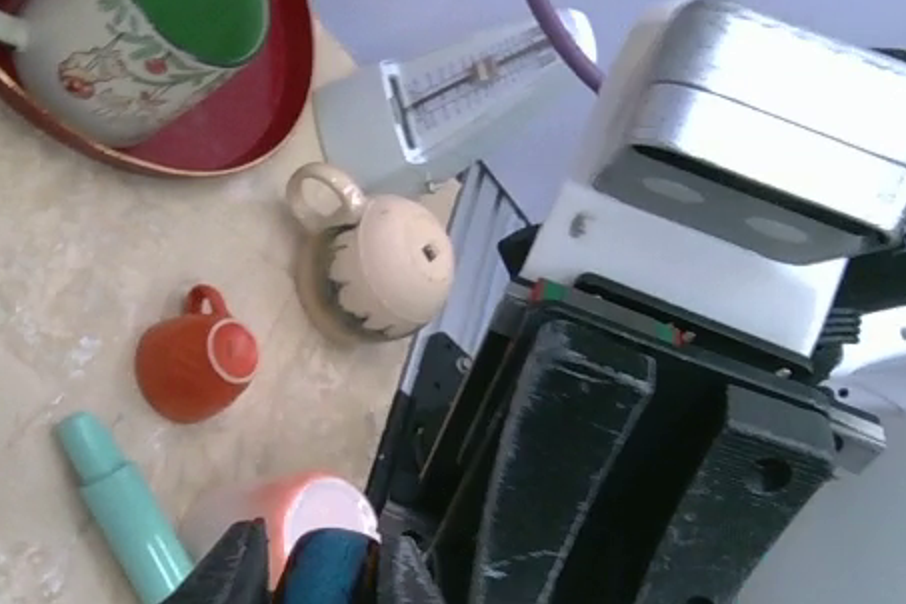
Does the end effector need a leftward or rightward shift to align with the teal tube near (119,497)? left
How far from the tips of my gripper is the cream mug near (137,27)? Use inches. 14.0
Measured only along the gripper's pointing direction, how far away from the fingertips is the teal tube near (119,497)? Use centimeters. 18.2
